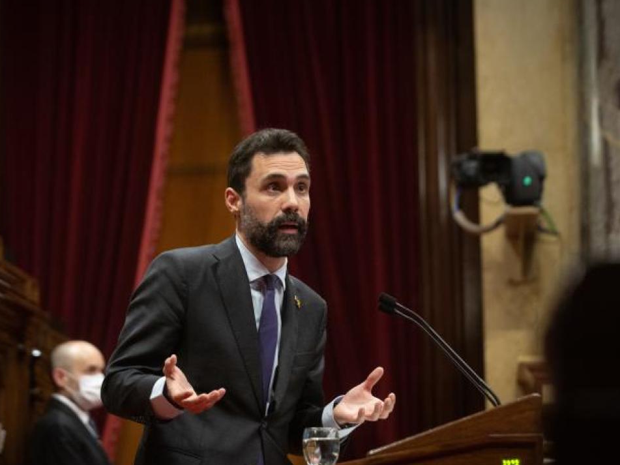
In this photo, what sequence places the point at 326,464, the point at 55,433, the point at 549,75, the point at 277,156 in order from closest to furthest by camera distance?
the point at 326,464 < the point at 277,156 < the point at 55,433 < the point at 549,75

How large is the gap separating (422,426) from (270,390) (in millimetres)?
7120

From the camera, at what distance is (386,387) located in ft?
42.4

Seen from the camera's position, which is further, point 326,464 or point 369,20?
point 369,20

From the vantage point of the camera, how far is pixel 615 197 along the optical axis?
11.8m

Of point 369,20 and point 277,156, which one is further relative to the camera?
point 369,20

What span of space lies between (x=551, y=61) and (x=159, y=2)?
2.56 metres

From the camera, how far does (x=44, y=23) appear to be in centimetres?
1417

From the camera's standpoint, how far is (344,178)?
44.3 feet

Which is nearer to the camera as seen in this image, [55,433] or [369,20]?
[55,433]

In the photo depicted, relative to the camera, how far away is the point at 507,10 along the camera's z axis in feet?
43.1

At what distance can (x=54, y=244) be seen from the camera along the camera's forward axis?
13.7 meters

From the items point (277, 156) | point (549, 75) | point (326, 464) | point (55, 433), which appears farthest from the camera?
point (549, 75)

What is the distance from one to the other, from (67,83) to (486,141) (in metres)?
2.72

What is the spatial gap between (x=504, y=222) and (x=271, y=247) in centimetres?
628

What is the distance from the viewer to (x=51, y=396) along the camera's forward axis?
1166 centimetres

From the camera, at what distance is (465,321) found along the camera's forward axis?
12934mm

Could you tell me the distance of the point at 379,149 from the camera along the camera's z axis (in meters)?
13.5

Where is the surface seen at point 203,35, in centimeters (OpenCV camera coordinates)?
(-67, -123, 1450)

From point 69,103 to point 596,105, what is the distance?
3.63 metres

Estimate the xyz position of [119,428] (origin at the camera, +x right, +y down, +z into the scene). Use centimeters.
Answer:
(-107, 111, 1309)

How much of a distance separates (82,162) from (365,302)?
1.98 meters

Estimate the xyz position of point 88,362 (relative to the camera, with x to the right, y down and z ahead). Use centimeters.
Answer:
(-112, 65, 1169)
